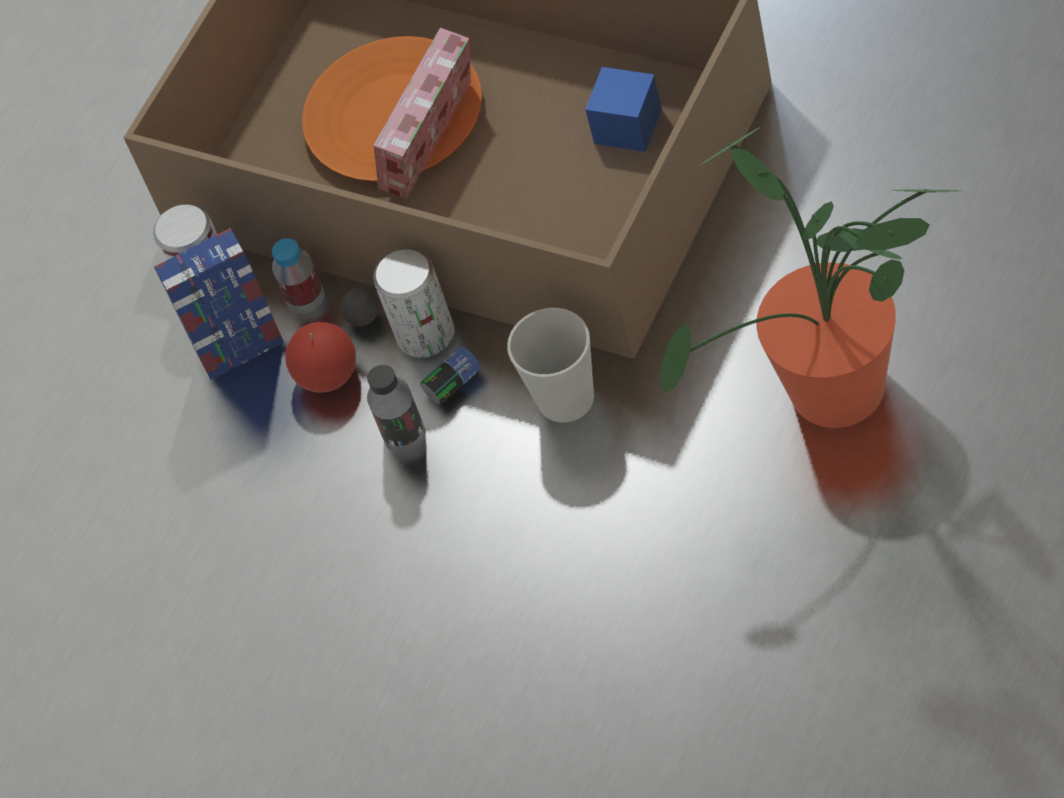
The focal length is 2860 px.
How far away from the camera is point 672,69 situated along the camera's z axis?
3.320m

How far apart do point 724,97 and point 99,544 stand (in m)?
0.841

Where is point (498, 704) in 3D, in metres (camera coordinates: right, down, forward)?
(-0.034, 0.310, 2.906)

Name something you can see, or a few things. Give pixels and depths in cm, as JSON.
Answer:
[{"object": "can", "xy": [414, 302], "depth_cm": 307.2}, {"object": "bottle", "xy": [395, 410], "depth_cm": 302.9}]

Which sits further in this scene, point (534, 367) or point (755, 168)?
point (534, 367)

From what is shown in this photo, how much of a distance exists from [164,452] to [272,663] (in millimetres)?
308

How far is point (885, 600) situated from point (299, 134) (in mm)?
944

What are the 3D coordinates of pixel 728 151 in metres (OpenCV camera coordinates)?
(0.220, -0.278, 3.211)

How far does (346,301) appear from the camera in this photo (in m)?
3.174

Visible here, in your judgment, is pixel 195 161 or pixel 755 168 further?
pixel 195 161

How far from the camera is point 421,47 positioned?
3.387 m

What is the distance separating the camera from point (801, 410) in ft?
9.873

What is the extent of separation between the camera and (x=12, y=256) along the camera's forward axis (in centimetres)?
334.8

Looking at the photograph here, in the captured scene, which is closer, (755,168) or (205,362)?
(755,168)

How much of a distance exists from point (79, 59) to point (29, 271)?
318 mm

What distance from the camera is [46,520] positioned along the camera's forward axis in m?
3.132

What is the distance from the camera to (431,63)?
3.244 meters

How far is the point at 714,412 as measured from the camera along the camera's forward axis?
305.3cm
